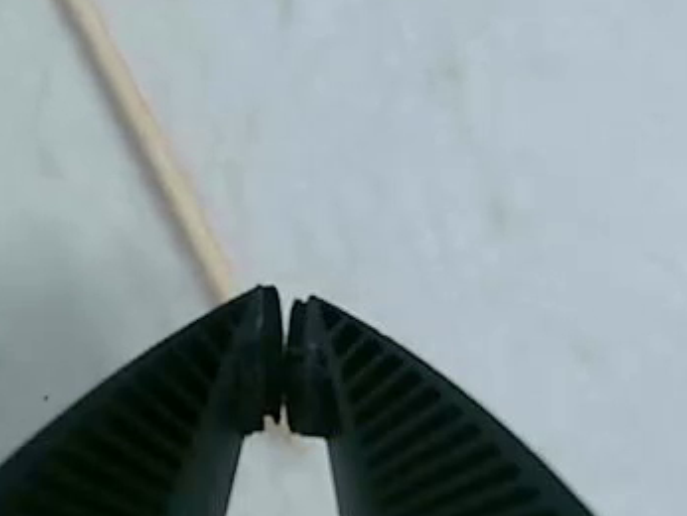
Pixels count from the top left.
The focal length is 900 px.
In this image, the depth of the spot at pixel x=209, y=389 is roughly 113 mm.
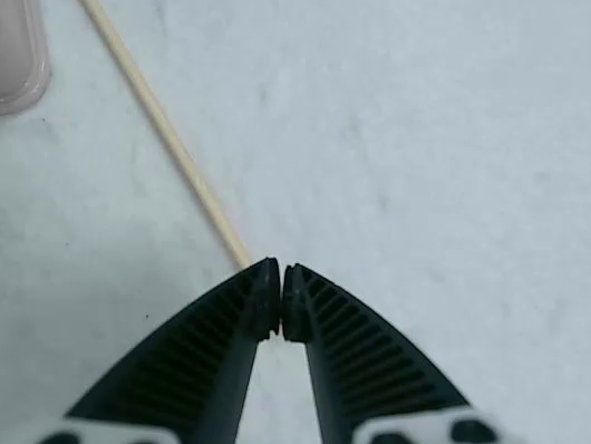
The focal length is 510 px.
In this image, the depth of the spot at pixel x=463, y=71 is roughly 216 mm.
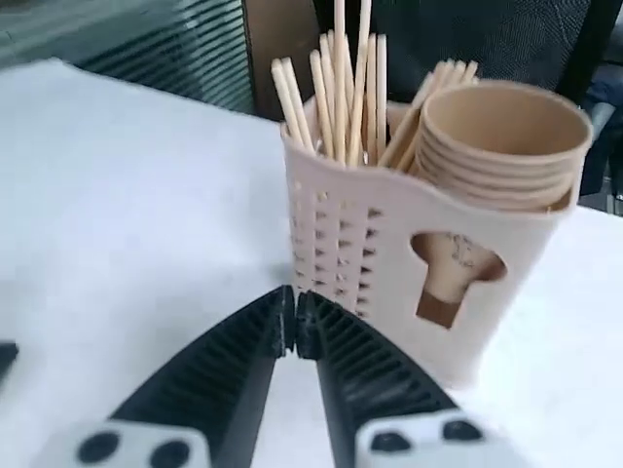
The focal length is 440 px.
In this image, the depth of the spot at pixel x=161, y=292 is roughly 361 mm.
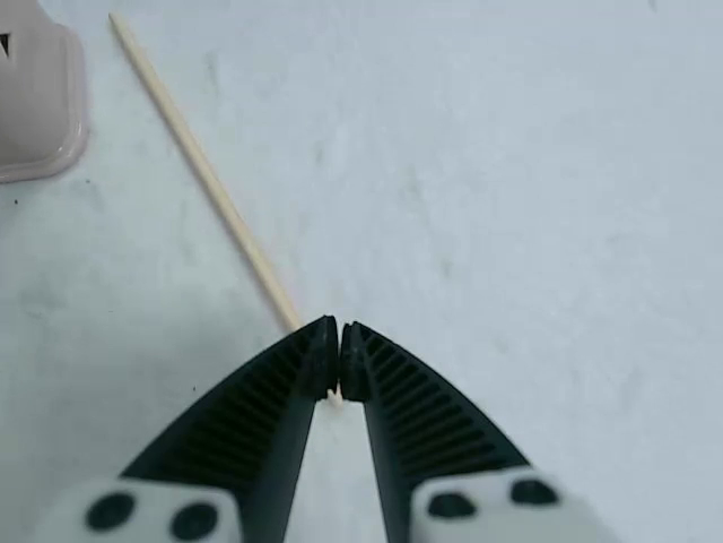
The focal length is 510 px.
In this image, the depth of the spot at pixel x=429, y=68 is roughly 218 mm.
